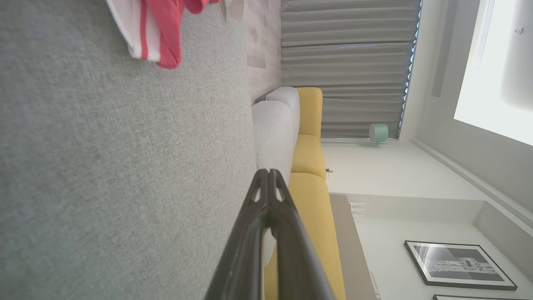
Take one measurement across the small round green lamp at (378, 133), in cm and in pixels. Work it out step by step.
Real span ≈ 32.4 cm
Endpoints: (378, 123), (378, 144)
Apparent span = 144 - 123 = 21 px
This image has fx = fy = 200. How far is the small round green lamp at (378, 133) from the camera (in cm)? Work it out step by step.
Depth = focal length × real span / apparent span = 200 × 32.4 / 21 = 308.6 cm
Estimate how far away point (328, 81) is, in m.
3.447
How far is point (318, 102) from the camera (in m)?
2.807
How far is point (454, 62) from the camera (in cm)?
261.6
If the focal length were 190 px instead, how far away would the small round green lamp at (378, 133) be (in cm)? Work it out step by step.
Depth = focal length × real span / apparent span = 190 × 32.4 / 21 = 293.1 cm
